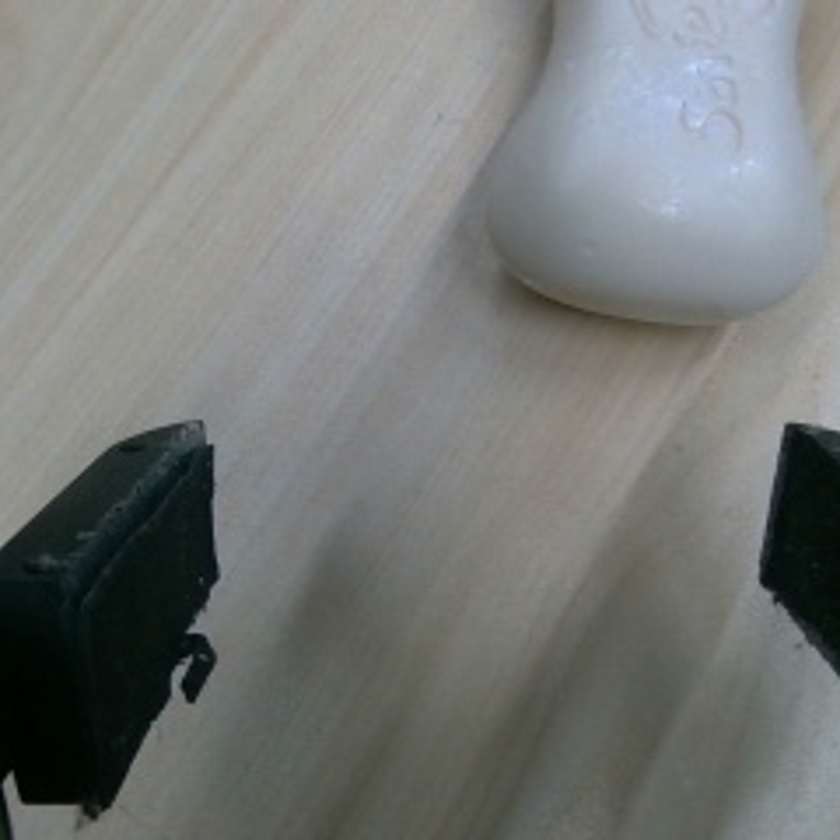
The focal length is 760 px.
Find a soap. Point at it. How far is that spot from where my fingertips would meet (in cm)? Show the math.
Where the fingertips would meet: at (488, 470), depth ≈ 11.4 cm
Soap: at (659, 159), depth ≈ 10.8 cm
Forward = object depth - fingertip depth = 10.8 - 11.4 = -0.6 cm
Right of the fingertips ≈ 2.4 cm
Down from the fingertips ≈ -4.5 cm
Total distance = √(forward² + right² + down²) = √((-0.6)² + 2.4² + (-4.5)²) = 5.1 cm
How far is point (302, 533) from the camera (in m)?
0.130
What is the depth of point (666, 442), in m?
0.130
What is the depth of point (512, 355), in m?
0.136
